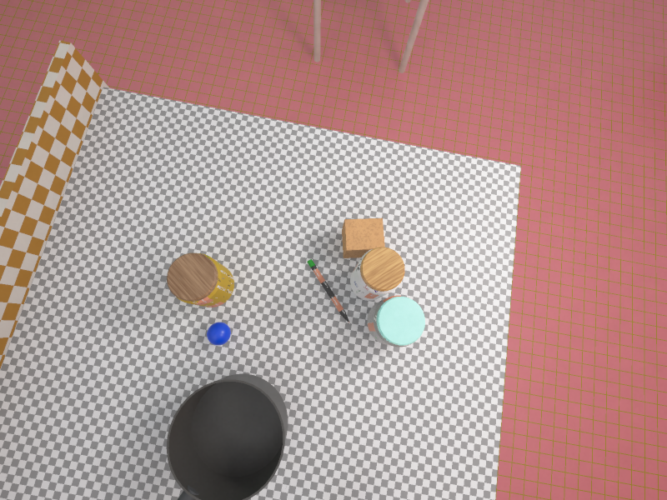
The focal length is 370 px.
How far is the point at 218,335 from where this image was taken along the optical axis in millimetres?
620

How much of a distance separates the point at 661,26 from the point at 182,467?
257.3 cm

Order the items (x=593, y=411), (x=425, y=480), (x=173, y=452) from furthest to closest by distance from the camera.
(x=593, y=411) → (x=425, y=480) → (x=173, y=452)

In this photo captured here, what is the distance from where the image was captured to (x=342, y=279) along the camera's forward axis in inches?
27.13

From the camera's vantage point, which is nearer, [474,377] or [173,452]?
[173,452]

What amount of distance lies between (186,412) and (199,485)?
0.347ft

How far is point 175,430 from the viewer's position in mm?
554

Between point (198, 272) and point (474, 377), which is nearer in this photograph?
point (198, 272)

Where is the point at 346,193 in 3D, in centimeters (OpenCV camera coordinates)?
(2.5, -11.1, 72.6)

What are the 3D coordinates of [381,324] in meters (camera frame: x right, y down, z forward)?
(0.074, 0.116, 0.571)

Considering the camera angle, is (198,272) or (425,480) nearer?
(198,272)

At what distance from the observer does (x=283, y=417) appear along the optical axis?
1.868 feet

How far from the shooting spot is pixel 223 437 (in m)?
0.620

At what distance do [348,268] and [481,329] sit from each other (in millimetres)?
270

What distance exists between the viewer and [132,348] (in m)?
0.647

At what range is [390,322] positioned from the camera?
0.572 m

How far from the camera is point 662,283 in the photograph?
1489 millimetres

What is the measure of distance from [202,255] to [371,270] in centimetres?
26.0

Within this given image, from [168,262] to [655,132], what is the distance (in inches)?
80.81

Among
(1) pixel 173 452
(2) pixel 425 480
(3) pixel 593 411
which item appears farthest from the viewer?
(3) pixel 593 411

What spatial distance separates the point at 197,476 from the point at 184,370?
16.5 cm

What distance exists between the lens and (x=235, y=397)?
63.4 cm

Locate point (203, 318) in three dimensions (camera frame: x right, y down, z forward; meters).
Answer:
(-0.235, 0.124, 0.663)
